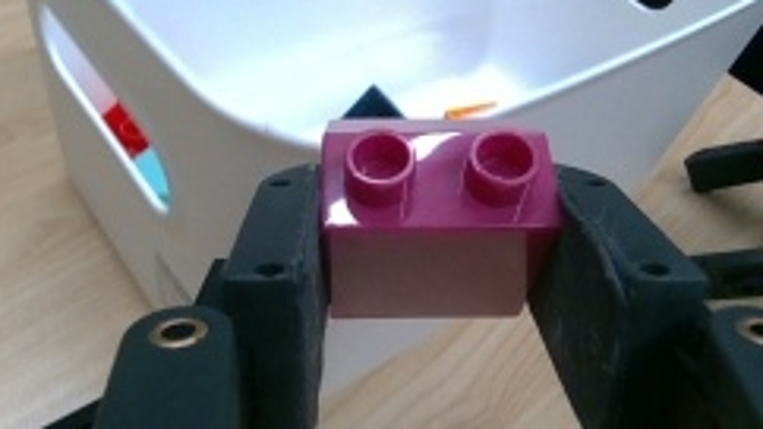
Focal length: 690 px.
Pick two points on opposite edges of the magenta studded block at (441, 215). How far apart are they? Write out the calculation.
Actual span ≈ 3.0 cm
Edges: (441, 121), (441, 317)
Span in the image = 317 - 121 = 196 px
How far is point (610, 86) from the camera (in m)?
0.183
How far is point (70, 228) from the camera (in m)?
0.283
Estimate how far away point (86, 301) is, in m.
0.263
